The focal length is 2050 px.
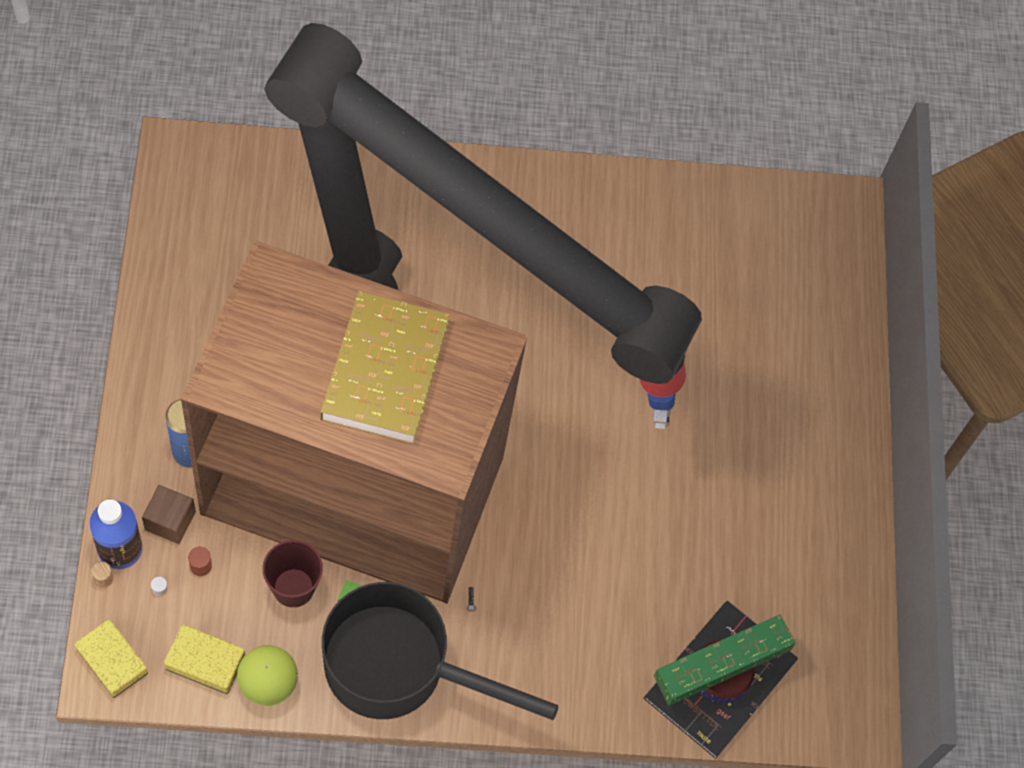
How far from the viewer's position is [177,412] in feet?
9.322

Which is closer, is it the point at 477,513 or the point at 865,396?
the point at 477,513

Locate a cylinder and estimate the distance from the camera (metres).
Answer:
(102, 574), 2.839 metres

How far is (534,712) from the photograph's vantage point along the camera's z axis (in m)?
2.727

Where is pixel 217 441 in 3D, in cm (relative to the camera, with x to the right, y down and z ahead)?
(-39.5, 7.7, 275.0)

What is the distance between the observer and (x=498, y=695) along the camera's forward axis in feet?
8.981

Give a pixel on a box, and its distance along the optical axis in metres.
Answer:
(724, 659), 2.810 metres

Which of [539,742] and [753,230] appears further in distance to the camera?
[753,230]

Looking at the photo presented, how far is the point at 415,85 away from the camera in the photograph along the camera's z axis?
409.6 centimetres

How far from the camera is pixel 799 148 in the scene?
4106mm

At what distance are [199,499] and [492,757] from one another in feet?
3.035

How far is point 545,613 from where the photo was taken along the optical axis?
2903 mm

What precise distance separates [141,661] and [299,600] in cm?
22.9

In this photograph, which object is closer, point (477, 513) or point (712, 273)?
point (477, 513)

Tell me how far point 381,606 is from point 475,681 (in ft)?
0.689

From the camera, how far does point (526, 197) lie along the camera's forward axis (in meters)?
3.181

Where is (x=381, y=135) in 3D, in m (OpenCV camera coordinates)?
(-0.164, -0.311, 2.566)

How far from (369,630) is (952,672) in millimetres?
799

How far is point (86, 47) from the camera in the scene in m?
4.072
